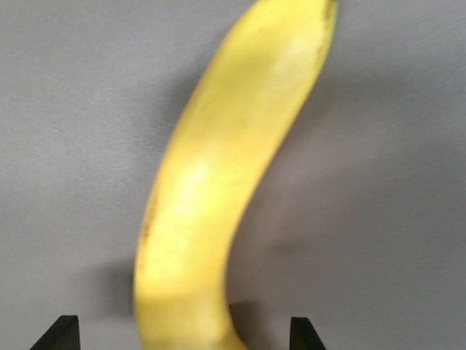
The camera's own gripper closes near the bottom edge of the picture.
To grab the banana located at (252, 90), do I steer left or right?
right
